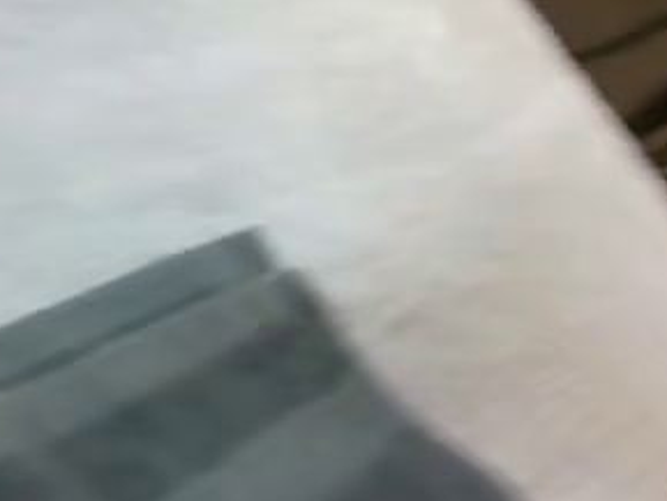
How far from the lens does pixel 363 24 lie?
0.571 metres

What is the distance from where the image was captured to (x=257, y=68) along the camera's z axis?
20.06 inches

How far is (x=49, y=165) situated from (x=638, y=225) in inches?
11.08

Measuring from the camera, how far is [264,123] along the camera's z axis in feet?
1.609

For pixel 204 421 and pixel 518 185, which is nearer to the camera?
pixel 204 421

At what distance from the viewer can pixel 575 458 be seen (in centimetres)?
47.7

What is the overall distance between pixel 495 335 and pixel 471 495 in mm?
74

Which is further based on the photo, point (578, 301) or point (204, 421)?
point (578, 301)

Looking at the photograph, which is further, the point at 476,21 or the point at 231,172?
the point at 476,21

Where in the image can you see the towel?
[176, 472]

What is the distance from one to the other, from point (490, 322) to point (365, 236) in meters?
0.054

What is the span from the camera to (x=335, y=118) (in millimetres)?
519

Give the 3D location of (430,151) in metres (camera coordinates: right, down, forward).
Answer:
(0.037, -0.038, 0.543)

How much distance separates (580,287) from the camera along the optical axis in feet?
1.786

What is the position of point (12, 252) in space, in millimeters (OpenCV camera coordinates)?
(-89, 1, 388)

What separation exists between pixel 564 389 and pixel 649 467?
39mm

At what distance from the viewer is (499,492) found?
44.4 cm

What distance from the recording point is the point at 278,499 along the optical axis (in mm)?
389
